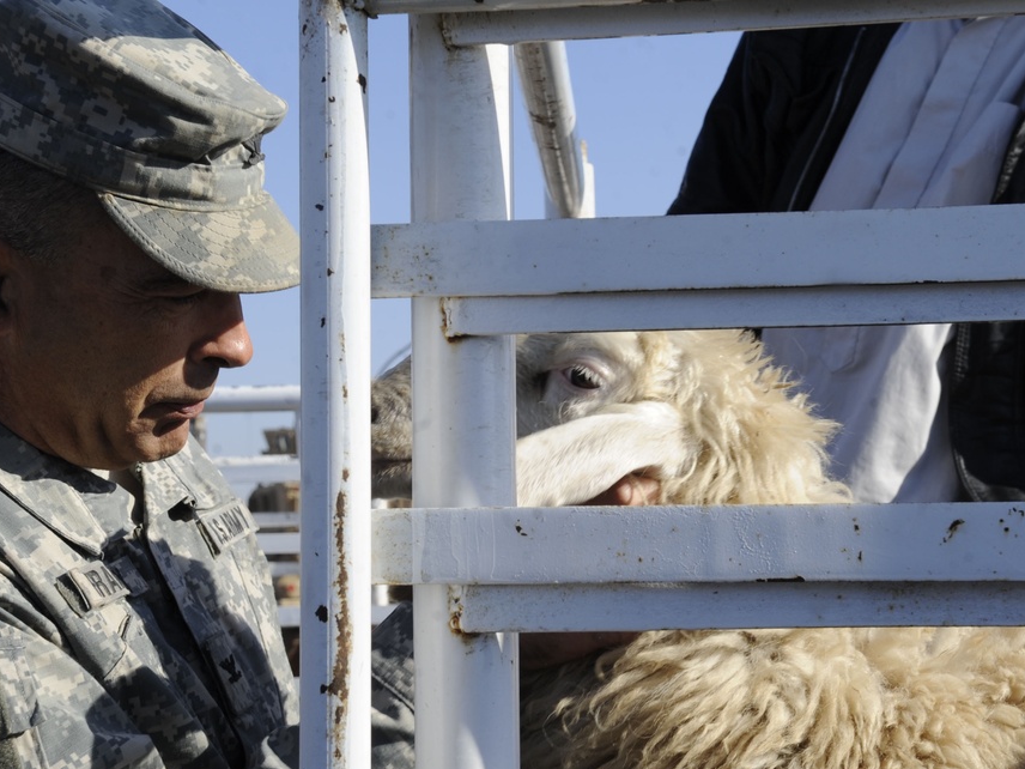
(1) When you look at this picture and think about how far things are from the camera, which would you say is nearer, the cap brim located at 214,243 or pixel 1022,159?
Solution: the cap brim located at 214,243
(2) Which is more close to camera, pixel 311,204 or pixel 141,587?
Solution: pixel 311,204
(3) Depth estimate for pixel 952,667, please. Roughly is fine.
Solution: roughly 122cm
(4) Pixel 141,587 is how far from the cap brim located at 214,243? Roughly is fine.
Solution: roughly 23cm
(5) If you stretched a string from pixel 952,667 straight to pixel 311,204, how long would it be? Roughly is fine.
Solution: roughly 58cm
